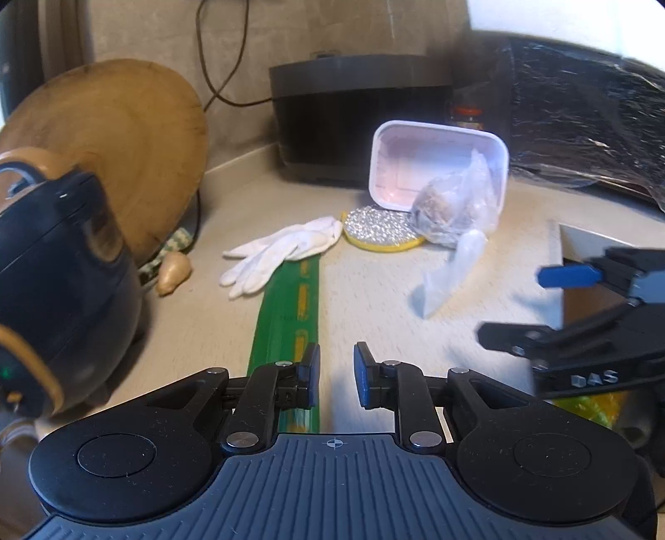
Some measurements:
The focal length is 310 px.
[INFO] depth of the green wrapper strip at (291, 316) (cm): 26
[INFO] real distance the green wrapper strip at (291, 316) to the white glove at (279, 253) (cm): 10
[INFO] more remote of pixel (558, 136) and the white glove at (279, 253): pixel (558, 136)
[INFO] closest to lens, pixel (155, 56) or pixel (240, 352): pixel (240, 352)
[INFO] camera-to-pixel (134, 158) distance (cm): 33
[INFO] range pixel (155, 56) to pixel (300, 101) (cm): 28
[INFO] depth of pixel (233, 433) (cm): 6
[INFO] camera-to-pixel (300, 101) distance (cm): 45
